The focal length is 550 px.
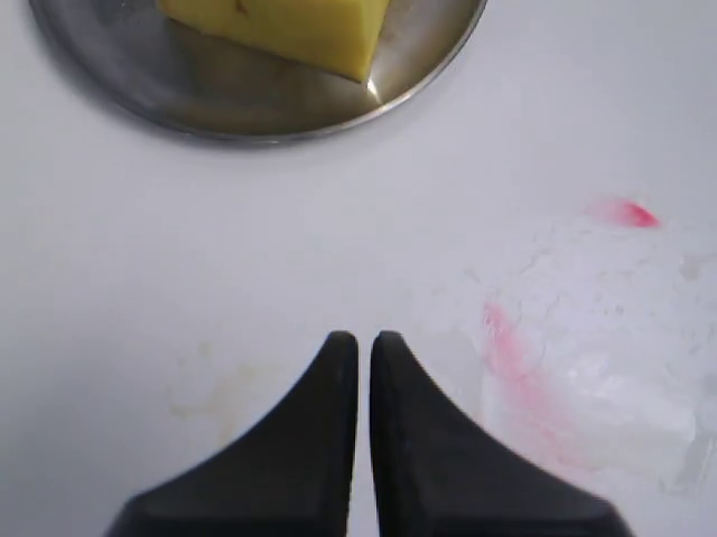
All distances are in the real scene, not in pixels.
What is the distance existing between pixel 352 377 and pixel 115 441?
0.714ft

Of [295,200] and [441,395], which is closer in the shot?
[441,395]

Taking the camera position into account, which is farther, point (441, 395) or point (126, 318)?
point (126, 318)

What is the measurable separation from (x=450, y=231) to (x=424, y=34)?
11.9 cm

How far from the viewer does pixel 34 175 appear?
302mm

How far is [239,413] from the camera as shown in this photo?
10.73 inches

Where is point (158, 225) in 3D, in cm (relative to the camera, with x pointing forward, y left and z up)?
(29.7, 10.6, 1.1)

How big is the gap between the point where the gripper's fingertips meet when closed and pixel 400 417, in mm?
40

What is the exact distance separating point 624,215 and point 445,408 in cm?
26.4

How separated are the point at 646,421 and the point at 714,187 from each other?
0.456 feet

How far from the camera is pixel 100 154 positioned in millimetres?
306

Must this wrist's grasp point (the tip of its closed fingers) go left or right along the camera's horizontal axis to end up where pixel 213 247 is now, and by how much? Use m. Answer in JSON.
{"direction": "left", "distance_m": 0.078}

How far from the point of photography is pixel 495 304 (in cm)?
29.1

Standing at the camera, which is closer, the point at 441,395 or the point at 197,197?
the point at 441,395

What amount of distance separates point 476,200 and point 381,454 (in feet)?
0.75

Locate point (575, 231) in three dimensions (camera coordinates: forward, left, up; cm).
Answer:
(30.5, -12.0, 0.8)

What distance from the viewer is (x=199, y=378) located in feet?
0.91

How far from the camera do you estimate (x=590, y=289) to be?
29.5cm

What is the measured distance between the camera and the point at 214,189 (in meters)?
0.30

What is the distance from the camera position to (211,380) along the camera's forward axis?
0.28m

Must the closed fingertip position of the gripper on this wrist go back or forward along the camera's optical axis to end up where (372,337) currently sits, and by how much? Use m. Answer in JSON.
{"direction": "forward", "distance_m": 0.165}

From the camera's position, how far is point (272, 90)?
0.31 meters

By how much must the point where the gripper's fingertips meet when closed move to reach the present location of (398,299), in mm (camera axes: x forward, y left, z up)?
(171, -20, 6)

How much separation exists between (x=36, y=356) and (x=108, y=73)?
0.15 metres

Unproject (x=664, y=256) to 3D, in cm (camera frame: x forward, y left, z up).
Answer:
(30.2, -16.7, -0.6)
